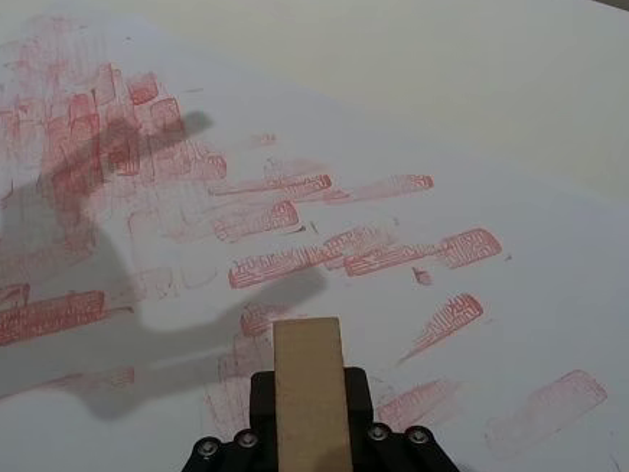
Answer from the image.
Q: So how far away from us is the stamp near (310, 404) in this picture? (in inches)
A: The depth is 5.8 inches.
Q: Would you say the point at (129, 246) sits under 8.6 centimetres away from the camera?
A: no
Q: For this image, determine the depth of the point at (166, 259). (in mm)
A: Roughly 202 millimetres from the viewpoint.
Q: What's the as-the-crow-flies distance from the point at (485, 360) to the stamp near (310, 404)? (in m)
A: Straight line: 0.068 metres.
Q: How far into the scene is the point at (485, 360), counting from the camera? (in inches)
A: About 7.3 inches from the camera.
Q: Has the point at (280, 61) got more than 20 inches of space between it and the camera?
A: no
